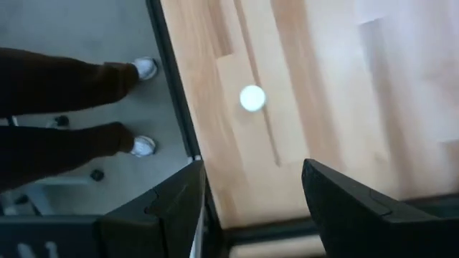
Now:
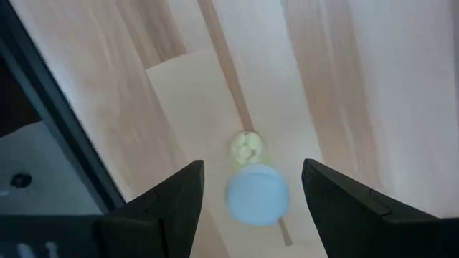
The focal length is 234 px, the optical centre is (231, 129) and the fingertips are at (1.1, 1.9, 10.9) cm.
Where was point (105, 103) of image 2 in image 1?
[194, 75]
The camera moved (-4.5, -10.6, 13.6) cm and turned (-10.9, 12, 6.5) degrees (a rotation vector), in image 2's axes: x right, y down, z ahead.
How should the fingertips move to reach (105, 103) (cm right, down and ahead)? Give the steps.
Same point in image 1: (194, 75)
Lens distortion: small
With the camera's turn undone = (194, 75) rotated by (10.9, -12, -6.5) degrees = (127, 28)
Disparity in y = 28 − 103 = -75 px
Pixels from centre = 28 − 129 = -101 px
Depth = (focal length × move down − pixels from centre × move ahead) ÷ disparity = (234 × (-10.6) − (-101) × 13.6) ÷ (-75) = (-2480.4 − (-1373.6)) ÷ (-75) = -1106.8 ÷ (-75) = 14.8 cm
Right of the camera = (x − centre x) × depth ÷ focal length = (105 − 231) × 14.8 ÷ 234 = -8.0 cm
Down from the camera = (y − centre y) × depth ÷ focal length = (103 − 129) × 14.8 ÷ 234 = -1.6 cm
From the fingertips = (right, down, depth) − fingertips = (-8.0, -1.6, 14.8) − (1.1, 1.9, 10.9) = (-9.1, -3.5, 3.9) cm
Would closing now pinch that exact spot? no
